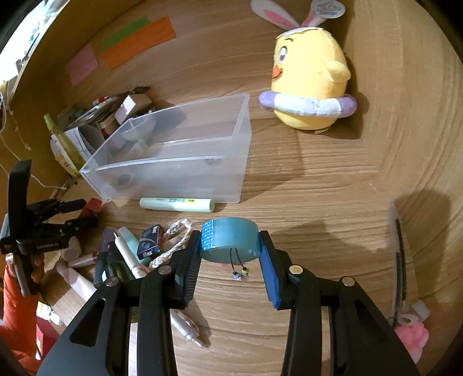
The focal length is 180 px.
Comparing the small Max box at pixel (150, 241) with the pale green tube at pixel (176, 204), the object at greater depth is the pale green tube.
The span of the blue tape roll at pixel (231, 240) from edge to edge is 3.6 cm.
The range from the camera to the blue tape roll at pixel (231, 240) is 9.7 cm.
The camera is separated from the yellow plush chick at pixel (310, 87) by 18.6 cm.
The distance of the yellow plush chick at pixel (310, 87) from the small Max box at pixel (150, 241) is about 26.5 cm.
